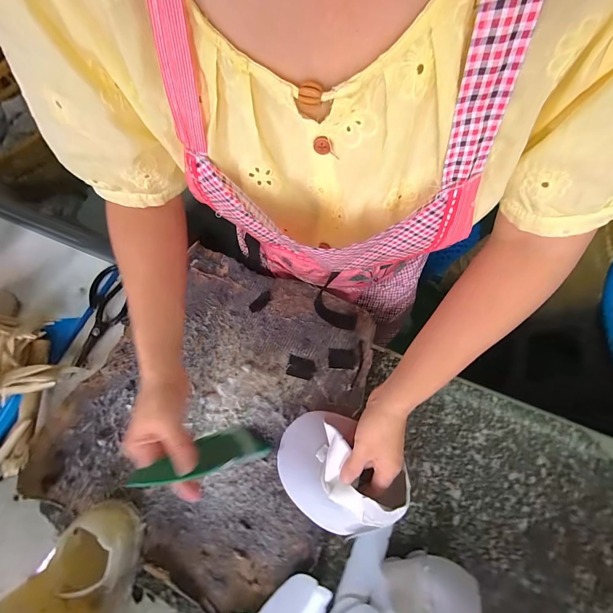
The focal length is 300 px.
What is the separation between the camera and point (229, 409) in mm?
425

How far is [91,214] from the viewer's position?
0.910m

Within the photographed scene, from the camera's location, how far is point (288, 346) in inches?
18.09

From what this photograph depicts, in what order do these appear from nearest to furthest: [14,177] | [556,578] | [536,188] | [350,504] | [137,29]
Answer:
[137,29], [536,188], [350,504], [556,578], [14,177]

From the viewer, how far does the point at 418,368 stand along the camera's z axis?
0.299 metres

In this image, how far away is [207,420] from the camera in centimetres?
42.0

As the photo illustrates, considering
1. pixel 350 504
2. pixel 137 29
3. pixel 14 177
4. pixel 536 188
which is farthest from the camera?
pixel 14 177

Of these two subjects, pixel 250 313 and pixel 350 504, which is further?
pixel 250 313

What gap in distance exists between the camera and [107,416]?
16.36 inches

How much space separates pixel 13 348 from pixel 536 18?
620 millimetres

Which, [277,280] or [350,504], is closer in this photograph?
[350,504]

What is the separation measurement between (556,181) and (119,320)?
560mm

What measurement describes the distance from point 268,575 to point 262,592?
18 millimetres

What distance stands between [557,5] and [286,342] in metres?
0.405

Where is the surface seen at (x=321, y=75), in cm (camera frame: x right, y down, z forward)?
(0.8, -12.7, 16.6)

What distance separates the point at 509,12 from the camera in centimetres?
12.8

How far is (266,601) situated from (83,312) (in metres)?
0.480

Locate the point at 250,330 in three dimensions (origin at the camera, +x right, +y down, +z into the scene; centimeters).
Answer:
(-8.6, 3.7, 46.8)

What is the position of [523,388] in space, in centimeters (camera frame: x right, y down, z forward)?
(70.4, 26.4, 98.4)

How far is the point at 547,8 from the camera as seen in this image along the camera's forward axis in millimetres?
126

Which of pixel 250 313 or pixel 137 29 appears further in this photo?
pixel 250 313

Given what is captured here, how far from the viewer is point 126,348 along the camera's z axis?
0.447 metres

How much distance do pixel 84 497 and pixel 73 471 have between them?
36mm
